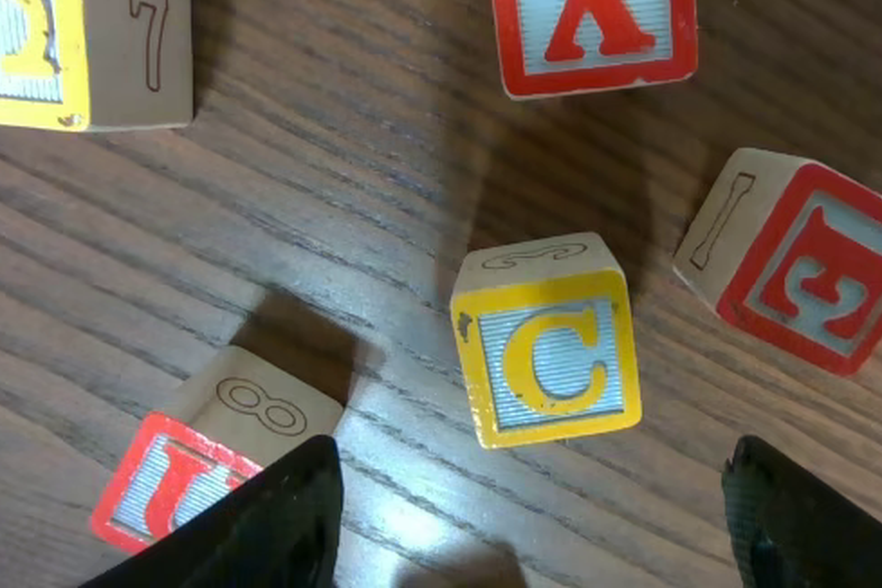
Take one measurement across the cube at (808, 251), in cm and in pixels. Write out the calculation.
True size ≈ 3.0 cm
Endpoints: (763, 339), (847, 179)
Size in pixels = √((847 - 763)² + (339 - 179)²) = 181 px
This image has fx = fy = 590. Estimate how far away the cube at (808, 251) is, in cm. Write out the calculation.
Distance = focal length × true size / size in pixels = 590 × 3.0 / 181 = 9.8 cm
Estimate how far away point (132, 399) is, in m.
0.134
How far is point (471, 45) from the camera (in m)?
0.116
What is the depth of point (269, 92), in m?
0.118
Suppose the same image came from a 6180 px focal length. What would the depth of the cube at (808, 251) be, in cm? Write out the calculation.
Distance = focal length × true size / size in pixels = 6180 × 3.0 / 181 = 102.4 cm
